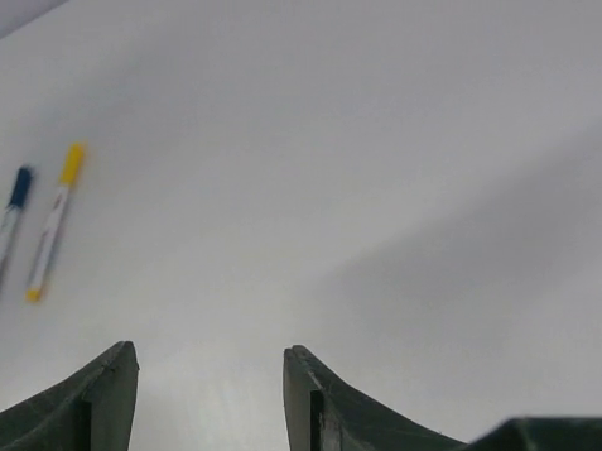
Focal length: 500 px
To center on the yellow cap at <75, 158>, the arm must translate left.
The off-center distance of the yellow pen at <47, 248> from the gripper centerline is 14 centimeters to the left.
The yellow cap at <75, 158> has a depth from the camera of 42 centimeters.
The gripper's remaining advance to be level with the yellow pen at <47, 248> is 20 centimeters.
